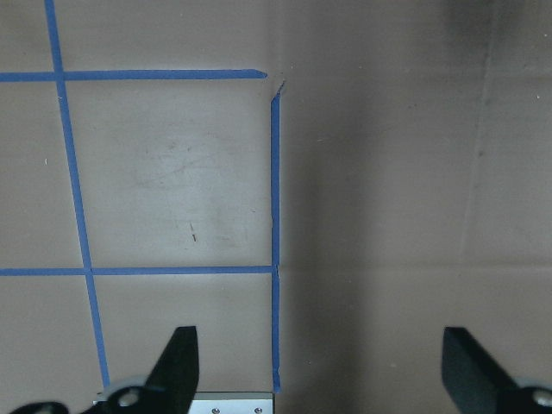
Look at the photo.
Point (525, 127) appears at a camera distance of 47.3 cm.
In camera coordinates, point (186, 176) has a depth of 48.4 cm.
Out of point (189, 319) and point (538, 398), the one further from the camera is point (189, 319).
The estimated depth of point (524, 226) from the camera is 51.2 cm.
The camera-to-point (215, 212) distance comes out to 49.9 cm.
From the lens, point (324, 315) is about 54.7 cm away.
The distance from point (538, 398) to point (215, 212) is 43.2 cm.
